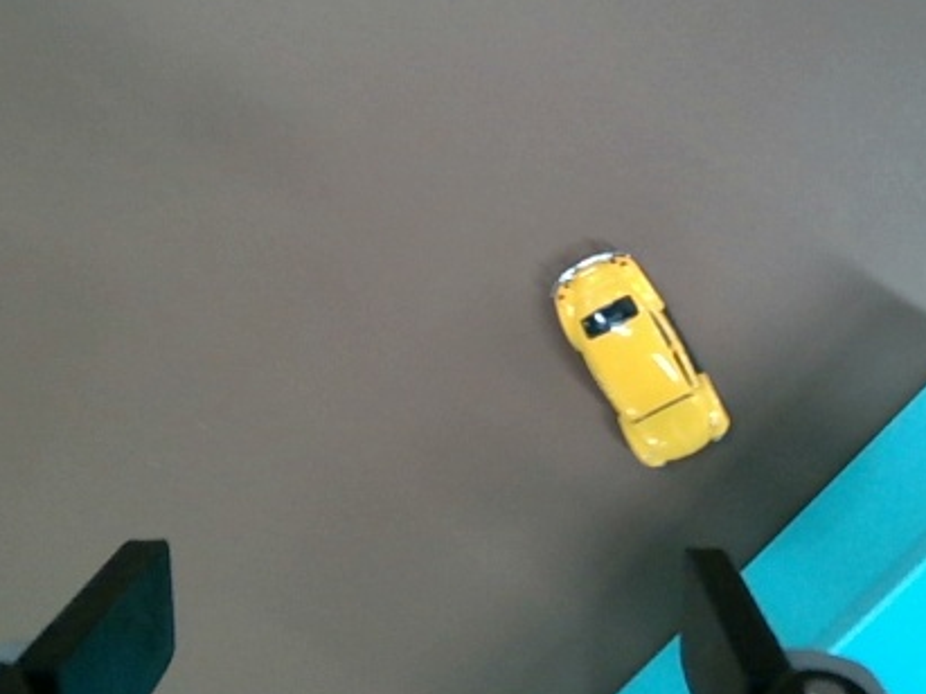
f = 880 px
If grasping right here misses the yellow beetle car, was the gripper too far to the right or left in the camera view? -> left
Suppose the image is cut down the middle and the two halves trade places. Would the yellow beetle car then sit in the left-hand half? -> yes
